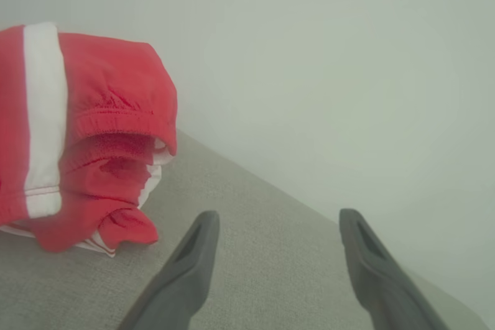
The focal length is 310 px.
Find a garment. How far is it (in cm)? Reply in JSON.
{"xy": [30, 107], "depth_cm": 16.0}
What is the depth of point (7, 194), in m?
0.158
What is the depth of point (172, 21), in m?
0.538
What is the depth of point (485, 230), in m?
0.844
